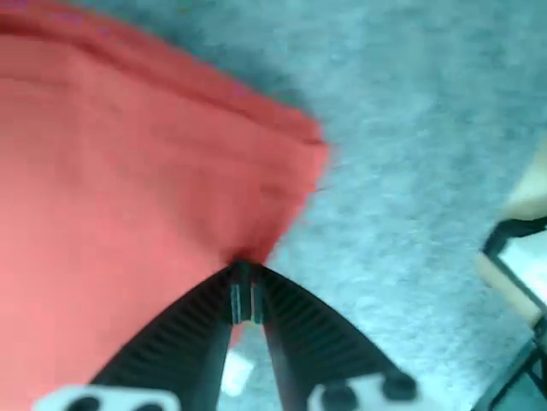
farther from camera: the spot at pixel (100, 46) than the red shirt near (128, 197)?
no
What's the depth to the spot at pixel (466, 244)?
roughly 0.157 metres
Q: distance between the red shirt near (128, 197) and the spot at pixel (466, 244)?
roughly 0.131 metres
